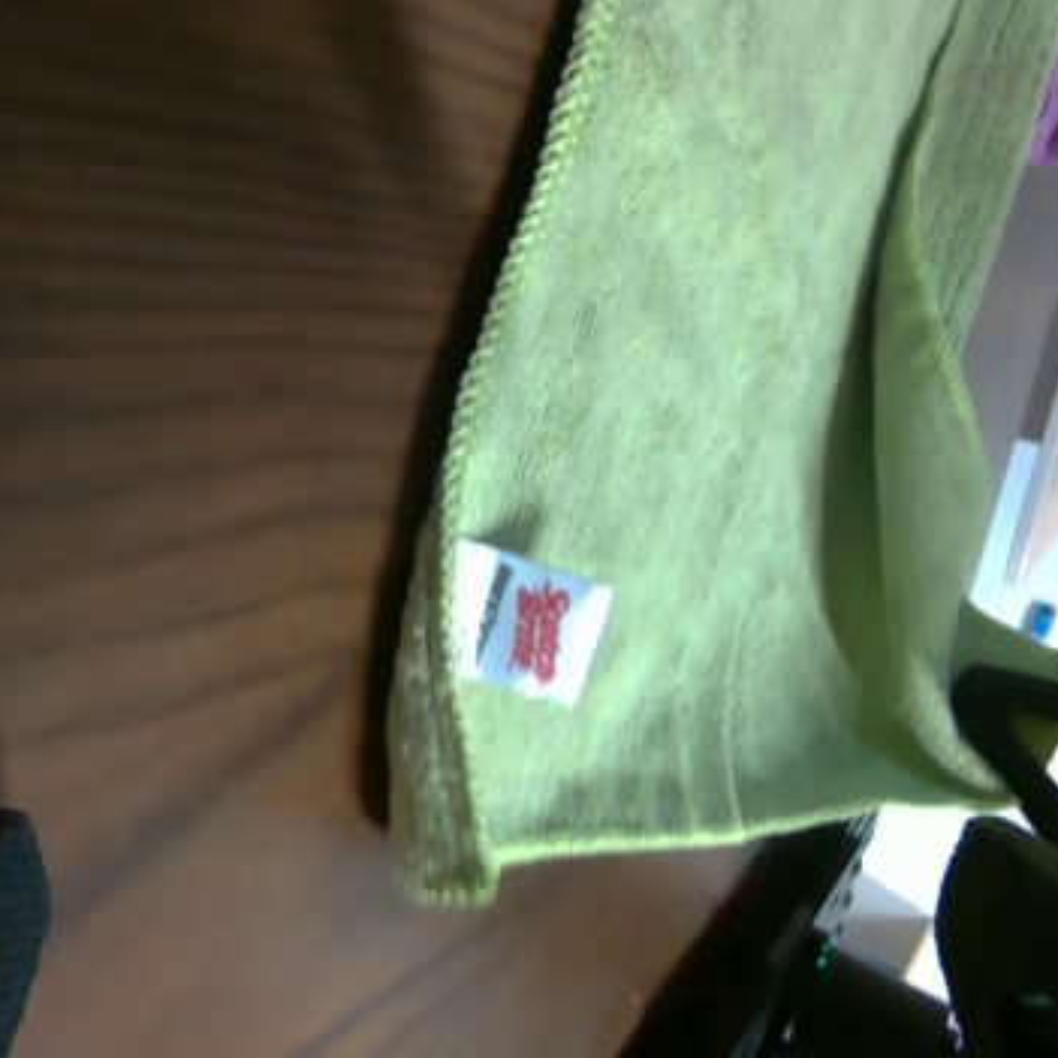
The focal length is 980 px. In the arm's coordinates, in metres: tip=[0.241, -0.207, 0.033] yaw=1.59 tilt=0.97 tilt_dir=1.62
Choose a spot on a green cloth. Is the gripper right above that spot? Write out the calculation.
Green cloth: at (721, 456)
Spot straight below the gripper: (156, 699)
Error right in the picture ≈ 0.164 m
Error up in the picture ≈ -0.018 m (as if seen from straight overhead; perspective puts the point's pixel above the landing spot)
Picture right, in the arm's axes = (cos(yaw), sin(yaw)) = (cos(1.59), sin(1.59)) = (-0.019, 1.000)
Picture up, in the arm's axes = (-sin(yaw), cos(yaw)) = (-1.000, -0.019)
Move = error right × picture right + error up × picture up = 0.164 × (-0.019, 1.000) + (-0.018) × (-1.000, -0.019) = (0.015, 0.164) m
Target = tip + move = (0.241, -0.207) + (0.015, 0.164) = (0.256, -0.043) m
Distance to move = √(0.015² + 0.164²) = 0.165 m
Lined up (within 0.02 m)? 0.165 ≥ 0.02, so no
